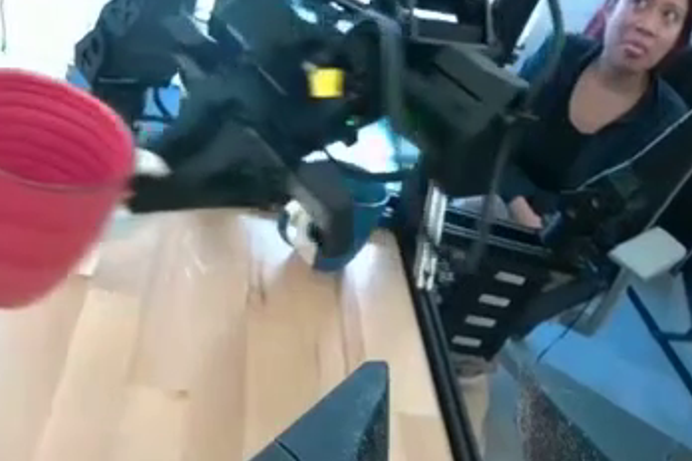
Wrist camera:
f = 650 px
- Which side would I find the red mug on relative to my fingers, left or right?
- Left.
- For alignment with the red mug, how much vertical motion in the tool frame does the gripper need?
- Up 4 mm.
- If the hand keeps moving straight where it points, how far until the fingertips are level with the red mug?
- 238 mm.
